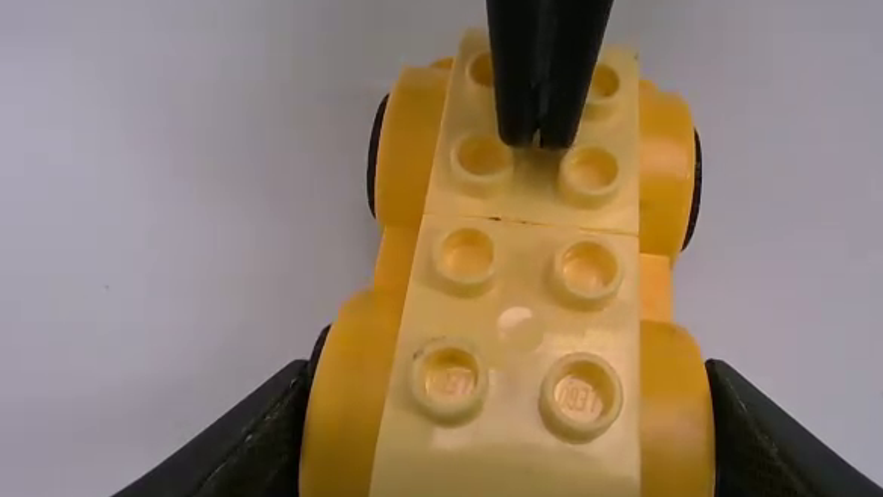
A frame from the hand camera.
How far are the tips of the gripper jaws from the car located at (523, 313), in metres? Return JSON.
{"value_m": 0.026}

